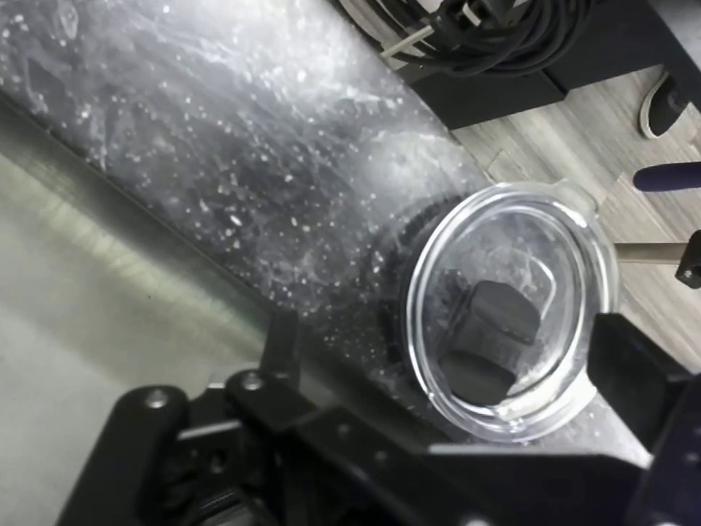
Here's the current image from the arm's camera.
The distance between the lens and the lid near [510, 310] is 18.6 cm.
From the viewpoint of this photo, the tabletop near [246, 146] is 15.6 cm away.
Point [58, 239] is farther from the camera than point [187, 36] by 11.0 cm.
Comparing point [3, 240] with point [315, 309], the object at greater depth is point [3, 240].
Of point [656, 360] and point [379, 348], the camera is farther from point [379, 348].
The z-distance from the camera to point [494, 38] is 37.9 cm.
